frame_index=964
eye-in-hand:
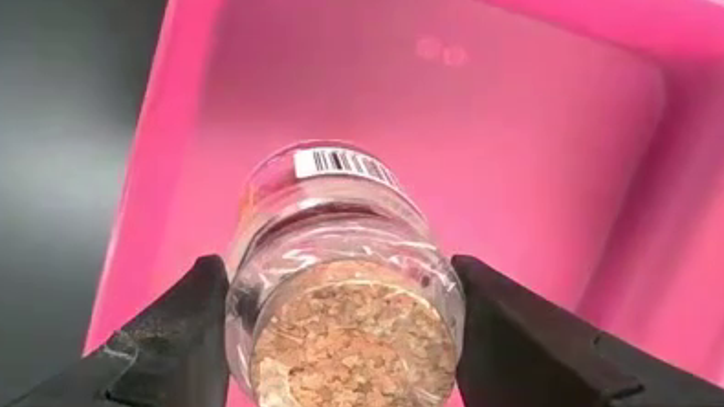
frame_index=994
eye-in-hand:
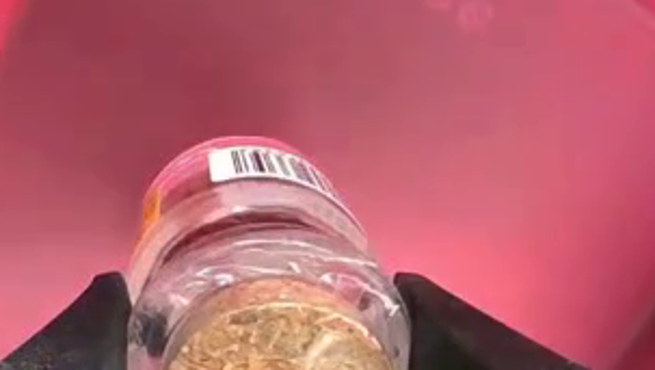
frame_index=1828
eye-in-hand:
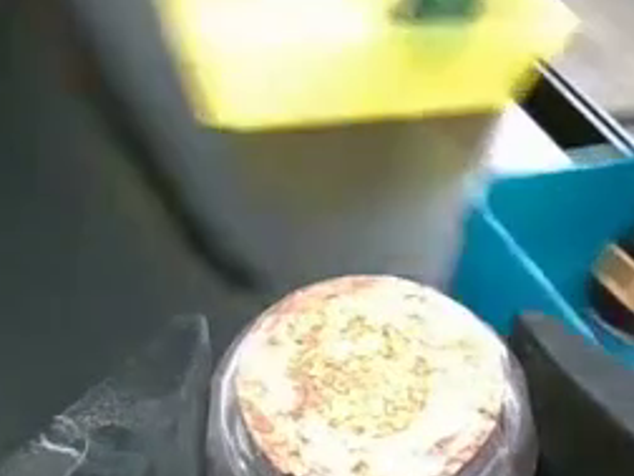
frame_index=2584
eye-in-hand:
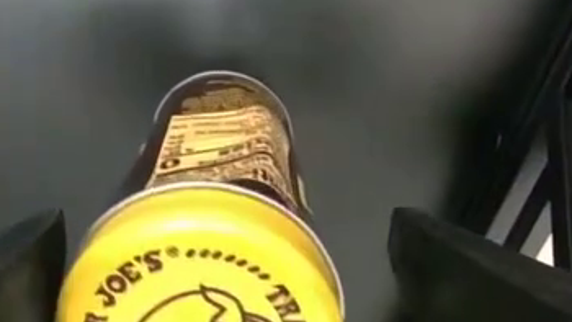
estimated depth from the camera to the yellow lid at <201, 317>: 8.5 cm
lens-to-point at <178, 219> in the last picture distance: 8.1 cm
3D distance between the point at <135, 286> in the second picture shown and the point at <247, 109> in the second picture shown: 6.1 cm
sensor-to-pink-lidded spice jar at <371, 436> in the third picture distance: 8.3 cm
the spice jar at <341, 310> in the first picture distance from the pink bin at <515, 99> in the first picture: 15.9 cm
